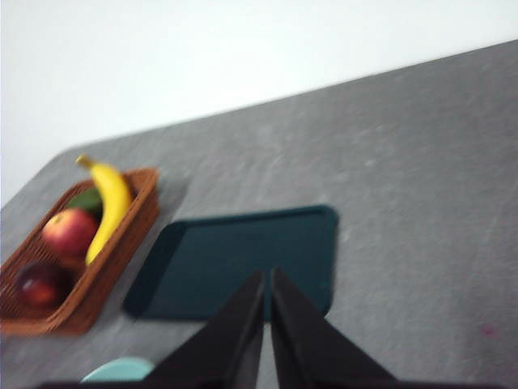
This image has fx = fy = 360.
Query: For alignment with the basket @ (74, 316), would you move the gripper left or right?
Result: It's left for the basket @ (74, 316).
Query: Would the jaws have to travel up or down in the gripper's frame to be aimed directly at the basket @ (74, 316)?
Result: Move down.
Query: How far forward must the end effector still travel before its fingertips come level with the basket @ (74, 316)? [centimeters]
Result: 24.4 cm in the pointing direction.
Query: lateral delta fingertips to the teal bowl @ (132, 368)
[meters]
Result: Something like 0.121 m left.
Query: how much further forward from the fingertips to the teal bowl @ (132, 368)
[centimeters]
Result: 14.8 cm.
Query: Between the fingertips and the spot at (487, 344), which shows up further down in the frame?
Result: In the frame, the spot at (487, 344) appears further down.
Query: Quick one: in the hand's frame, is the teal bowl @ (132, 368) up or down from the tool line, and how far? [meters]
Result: You'd move 0.196 m down.
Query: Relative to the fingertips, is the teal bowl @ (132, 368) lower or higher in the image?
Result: The teal bowl @ (132, 368) is lower in the image.
